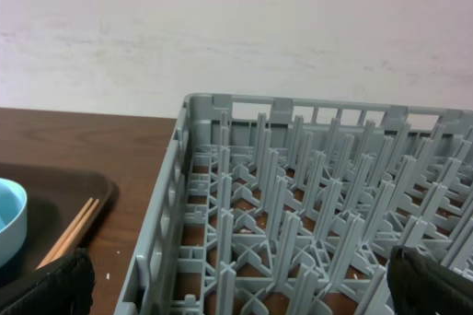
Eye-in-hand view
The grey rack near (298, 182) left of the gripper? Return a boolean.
False
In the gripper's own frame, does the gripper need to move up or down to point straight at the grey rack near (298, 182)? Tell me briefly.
Move the gripper down.
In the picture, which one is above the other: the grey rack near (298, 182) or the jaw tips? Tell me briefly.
The grey rack near (298, 182) appears above the jaw tips in the picture.
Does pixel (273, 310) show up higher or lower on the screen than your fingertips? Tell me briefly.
In the 2D image, pixel (273, 310) appears lower than the fingertips.
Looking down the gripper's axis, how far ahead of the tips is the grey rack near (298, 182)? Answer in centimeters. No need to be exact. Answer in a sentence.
In the pointing direction, the distance still to close between the jaws and the grey rack near (298, 182) is 31 centimeters.
